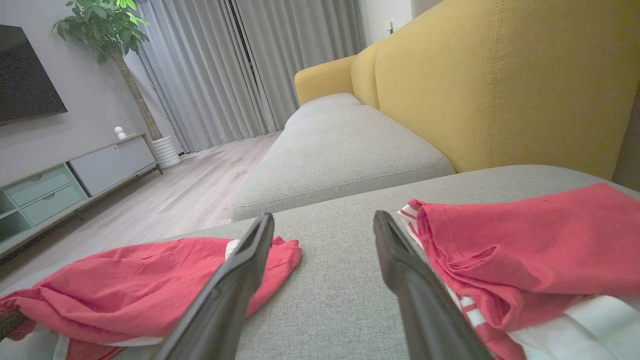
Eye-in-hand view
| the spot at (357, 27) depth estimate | 307 centimetres |
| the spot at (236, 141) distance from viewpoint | 365 centimetres |
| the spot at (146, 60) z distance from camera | 322 centimetres |
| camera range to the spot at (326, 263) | 26 centimetres |
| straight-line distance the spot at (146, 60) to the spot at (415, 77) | 390 centimetres |
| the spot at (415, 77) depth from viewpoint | 76 centimetres |
